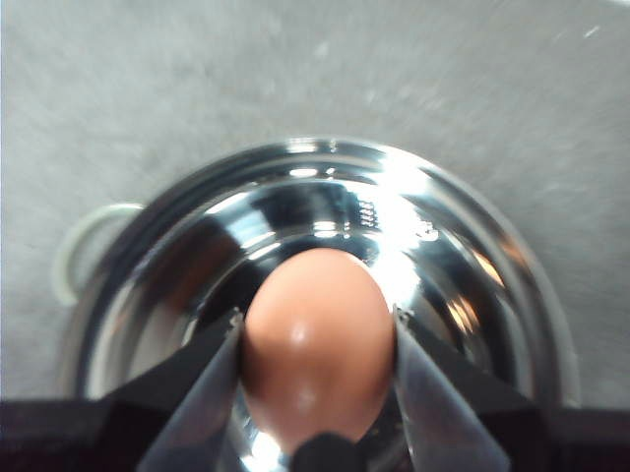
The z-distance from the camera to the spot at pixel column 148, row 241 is 9 in.
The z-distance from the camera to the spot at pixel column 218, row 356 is 4 in.
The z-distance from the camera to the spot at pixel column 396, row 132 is 16 in.
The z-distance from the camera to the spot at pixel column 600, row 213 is 14 in.
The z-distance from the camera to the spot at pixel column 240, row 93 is 18 in.
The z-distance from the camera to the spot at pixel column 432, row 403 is 4 in.
